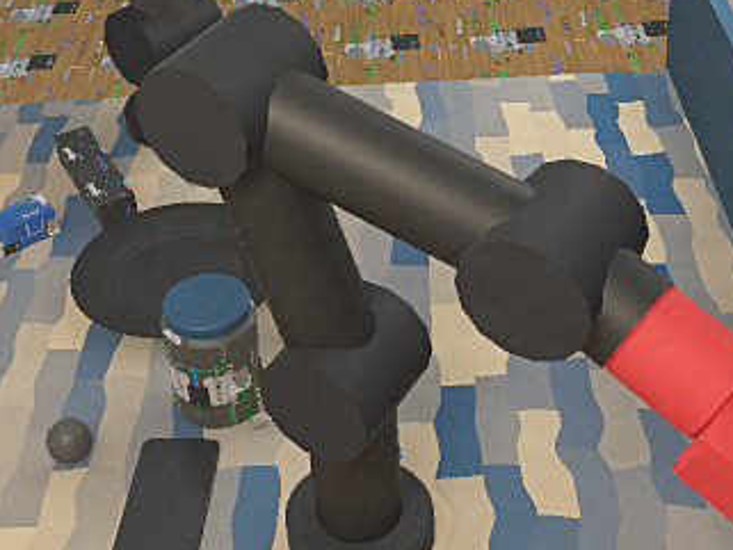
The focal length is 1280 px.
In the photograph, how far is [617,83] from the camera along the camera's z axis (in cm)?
171.4

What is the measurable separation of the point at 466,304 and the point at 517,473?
35.6cm

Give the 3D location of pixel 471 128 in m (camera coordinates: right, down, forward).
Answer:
(0.135, -0.187, 1.646)

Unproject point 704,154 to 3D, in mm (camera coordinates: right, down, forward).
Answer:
(405, -146, 1558)

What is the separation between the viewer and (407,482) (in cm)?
114.3

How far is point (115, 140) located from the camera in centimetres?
167.4

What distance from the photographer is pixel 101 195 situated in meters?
1.506

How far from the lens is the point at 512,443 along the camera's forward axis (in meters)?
1.221

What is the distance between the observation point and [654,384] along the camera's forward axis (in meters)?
0.843

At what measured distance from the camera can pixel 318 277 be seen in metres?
0.945

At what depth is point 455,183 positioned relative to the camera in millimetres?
861

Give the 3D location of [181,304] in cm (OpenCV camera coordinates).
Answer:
(-17.3, 2.8, 120.0)

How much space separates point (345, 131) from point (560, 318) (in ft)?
0.615

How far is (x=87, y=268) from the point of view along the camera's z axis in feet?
4.715
